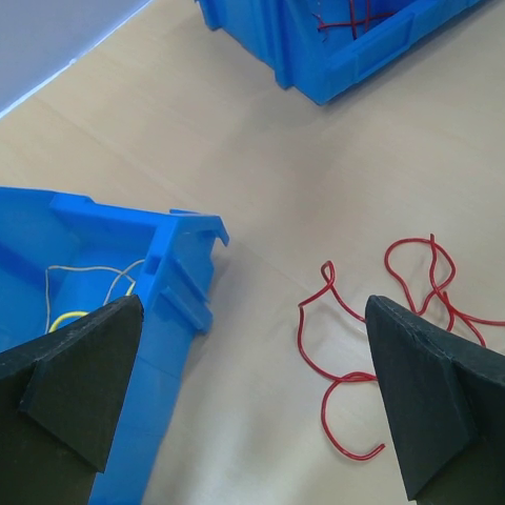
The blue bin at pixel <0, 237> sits 22.9 cm from the gripper's fingertips.
